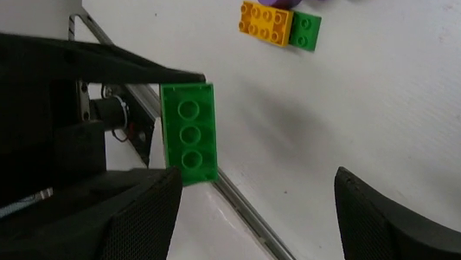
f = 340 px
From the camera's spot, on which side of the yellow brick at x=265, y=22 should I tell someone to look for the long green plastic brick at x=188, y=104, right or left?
left

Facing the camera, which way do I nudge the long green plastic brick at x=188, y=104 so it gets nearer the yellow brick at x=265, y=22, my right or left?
left

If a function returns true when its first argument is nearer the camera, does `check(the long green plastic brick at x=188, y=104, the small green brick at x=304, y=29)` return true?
yes

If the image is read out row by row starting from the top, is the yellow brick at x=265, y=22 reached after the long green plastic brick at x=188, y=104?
no

